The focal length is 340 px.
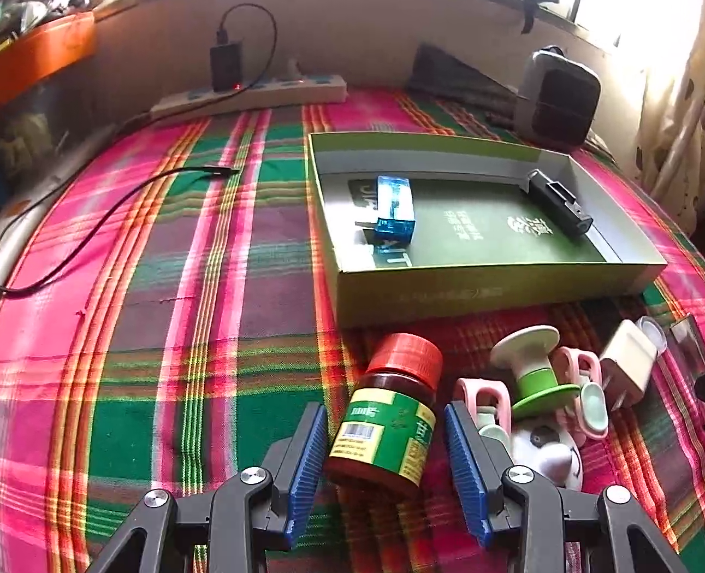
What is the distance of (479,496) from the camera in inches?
2.51

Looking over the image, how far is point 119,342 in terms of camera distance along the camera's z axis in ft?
0.468

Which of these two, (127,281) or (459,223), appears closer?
(127,281)

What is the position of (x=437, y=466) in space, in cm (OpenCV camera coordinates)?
(3.2, 6.9, 11.3)

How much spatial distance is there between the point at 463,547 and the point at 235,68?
19.69 inches

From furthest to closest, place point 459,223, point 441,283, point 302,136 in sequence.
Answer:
1. point 302,136
2. point 459,223
3. point 441,283

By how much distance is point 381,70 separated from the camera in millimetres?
458

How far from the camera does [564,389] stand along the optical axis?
4.07 inches

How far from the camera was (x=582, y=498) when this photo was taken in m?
0.057

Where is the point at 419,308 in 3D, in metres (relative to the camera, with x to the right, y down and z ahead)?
(0.030, 0.010, 0.151)

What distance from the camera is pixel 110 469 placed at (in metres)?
0.100

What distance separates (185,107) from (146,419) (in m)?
0.384

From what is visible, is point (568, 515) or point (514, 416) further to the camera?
point (514, 416)

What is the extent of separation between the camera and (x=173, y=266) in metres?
0.180

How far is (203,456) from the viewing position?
0.111 meters

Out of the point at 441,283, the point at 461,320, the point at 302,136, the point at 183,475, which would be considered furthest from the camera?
the point at 302,136

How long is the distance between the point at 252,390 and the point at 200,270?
3.26 inches

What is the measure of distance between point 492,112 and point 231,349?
1.670ft

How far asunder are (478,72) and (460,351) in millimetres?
478

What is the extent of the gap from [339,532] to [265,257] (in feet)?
0.470

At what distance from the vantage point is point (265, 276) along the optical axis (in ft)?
0.576

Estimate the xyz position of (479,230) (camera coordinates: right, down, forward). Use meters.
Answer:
(0.084, -0.039, 0.212)

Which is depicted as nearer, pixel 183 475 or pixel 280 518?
pixel 280 518
